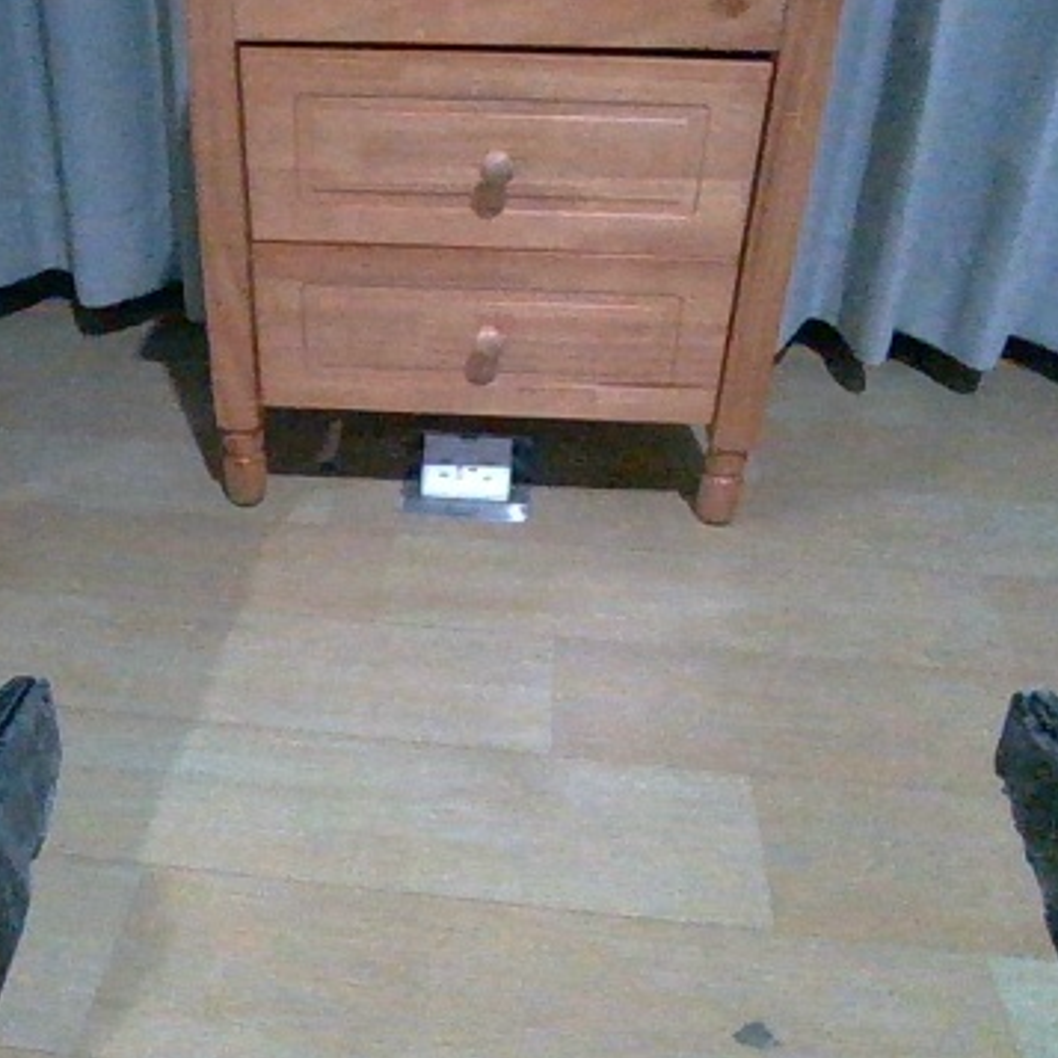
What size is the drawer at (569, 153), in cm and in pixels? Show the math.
Actual size ~ 36.6 cm
Opposite edges: (247, 143), (753, 160)
Size in pixels = sqrt((753 - 247)**2 + (160 - 143)**2) = 506 px
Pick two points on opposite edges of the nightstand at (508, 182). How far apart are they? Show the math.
Actual size ~ 44.2 cm
Opposite edges: (197, 169), (804, 196)
Size in pixels = sqrt((804 - 197)**2 + (196 - 169)**2) = 608 px
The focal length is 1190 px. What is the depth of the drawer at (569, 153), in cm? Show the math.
Depth = focal length * actual size / size in pixels = 1190 * 36.6 / 506 = 86.1 cm
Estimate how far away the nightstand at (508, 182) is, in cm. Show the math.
Depth = focal length * actual size / size in pixels = 1190 * 44.2 / 608 = 86.5 cm
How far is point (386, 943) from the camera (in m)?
0.669
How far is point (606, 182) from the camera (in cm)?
85.9
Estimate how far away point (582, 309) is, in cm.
90.8
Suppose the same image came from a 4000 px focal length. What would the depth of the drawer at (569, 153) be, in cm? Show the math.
Depth = focal length * actual size / size in pixels = 4000 * 36.6 / 506 = 289.3 cm
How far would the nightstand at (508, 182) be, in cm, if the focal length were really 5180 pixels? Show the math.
Depth = focal length * actual size / size in pixels = 5180 * 44.2 / 608 = 376.6 cm
